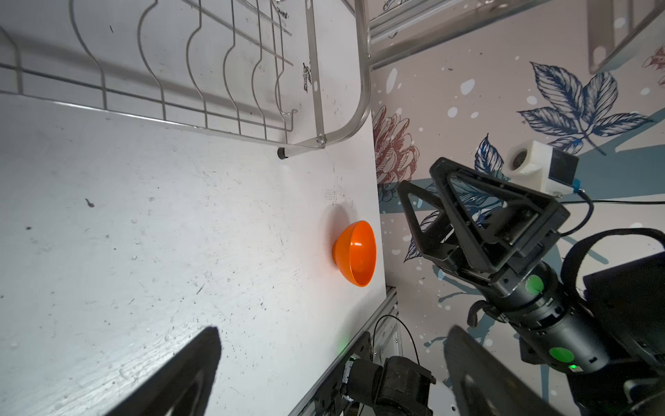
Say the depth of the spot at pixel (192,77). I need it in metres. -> 0.245
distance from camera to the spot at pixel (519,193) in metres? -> 0.165
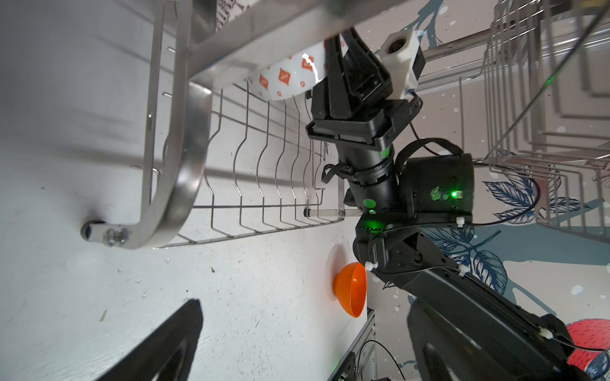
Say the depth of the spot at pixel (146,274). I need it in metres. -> 0.200
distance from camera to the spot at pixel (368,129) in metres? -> 0.174
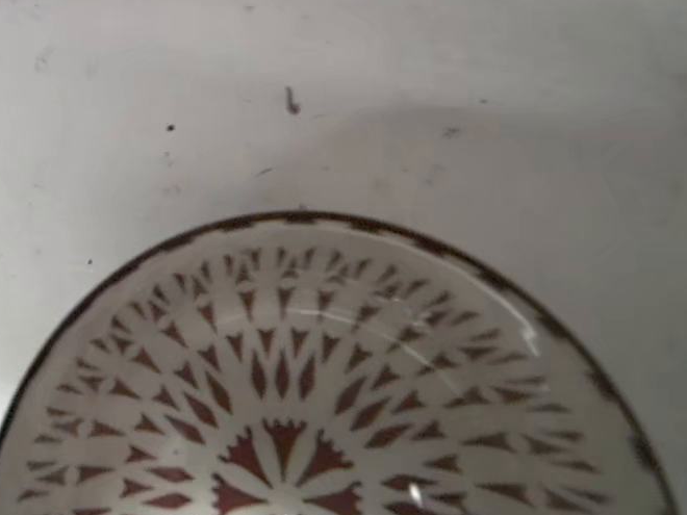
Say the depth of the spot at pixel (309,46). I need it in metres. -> 0.185
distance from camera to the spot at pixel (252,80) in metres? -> 0.183
